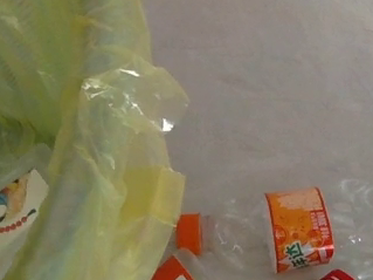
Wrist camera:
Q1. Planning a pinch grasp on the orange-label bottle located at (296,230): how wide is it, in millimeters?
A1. about 42 millimeters

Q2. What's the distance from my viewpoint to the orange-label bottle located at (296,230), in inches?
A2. about 12.8 inches

